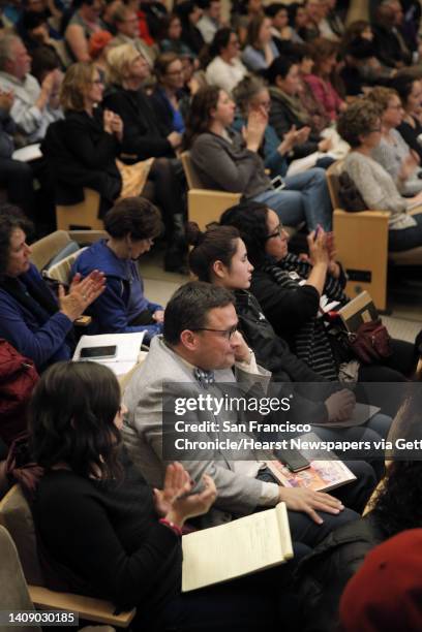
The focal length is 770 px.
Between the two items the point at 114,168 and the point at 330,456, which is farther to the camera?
the point at 114,168

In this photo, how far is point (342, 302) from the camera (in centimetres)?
353

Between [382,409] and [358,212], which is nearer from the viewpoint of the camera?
[382,409]

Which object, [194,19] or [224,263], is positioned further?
[194,19]

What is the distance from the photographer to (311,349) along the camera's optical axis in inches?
122

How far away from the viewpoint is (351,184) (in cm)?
438

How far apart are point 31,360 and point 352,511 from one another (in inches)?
42.9

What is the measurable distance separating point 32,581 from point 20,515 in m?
0.19

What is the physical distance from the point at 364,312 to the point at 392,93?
2.13m

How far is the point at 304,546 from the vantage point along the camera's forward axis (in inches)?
80.7

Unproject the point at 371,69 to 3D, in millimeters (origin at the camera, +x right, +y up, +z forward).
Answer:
(1616, 2478, 7785)

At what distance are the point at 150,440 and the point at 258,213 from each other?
55.5 inches

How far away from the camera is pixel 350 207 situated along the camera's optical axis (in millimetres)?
4359

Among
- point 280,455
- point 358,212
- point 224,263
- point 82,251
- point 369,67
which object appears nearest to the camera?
point 280,455

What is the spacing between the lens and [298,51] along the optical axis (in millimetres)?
7070

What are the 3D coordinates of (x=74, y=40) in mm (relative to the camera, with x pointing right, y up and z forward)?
(-1231, 2494, 7012)

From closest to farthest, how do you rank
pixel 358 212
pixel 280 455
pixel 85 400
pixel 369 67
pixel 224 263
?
pixel 85 400 → pixel 280 455 → pixel 224 263 → pixel 358 212 → pixel 369 67

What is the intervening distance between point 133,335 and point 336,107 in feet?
15.1

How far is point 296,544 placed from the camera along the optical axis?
2045mm

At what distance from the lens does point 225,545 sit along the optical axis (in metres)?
1.92

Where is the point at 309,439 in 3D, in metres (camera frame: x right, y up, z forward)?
(0.32, -0.40, 2.53)

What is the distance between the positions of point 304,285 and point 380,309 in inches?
57.2

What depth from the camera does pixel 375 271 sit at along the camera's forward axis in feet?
14.5
